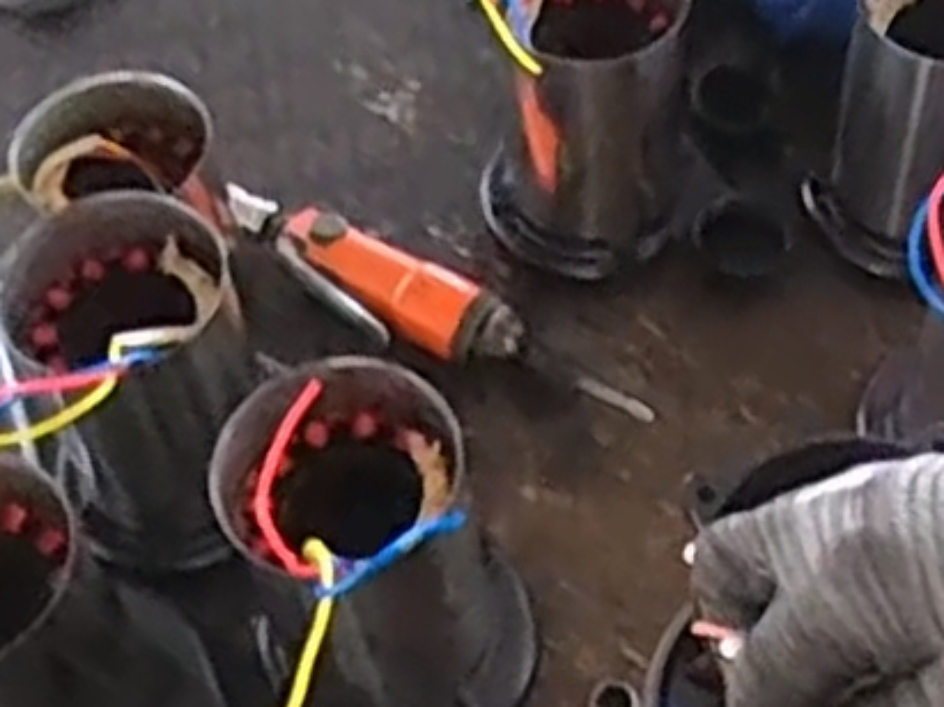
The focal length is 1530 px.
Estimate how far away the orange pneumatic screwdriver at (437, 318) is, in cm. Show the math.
Edge pixels: (229, 216), (656, 419)
Physical span across the line of sight: about 24.7 cm
Apparent span = sqrt((656 - 229)^2 + (419 - 216)^2) = 473 px
Depth = focal length * physical span / apparent span = 1530 * 24.7 / 473 = 79.9 cm
